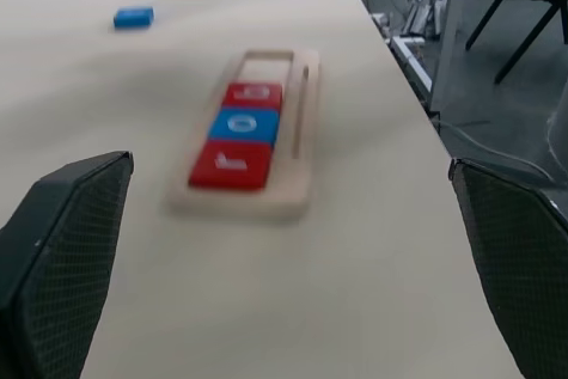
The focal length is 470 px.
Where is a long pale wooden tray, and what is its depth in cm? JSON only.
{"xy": [282, 200], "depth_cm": 20.6}
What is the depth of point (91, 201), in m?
0.08
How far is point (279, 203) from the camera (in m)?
0.21
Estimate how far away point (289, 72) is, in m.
0.32
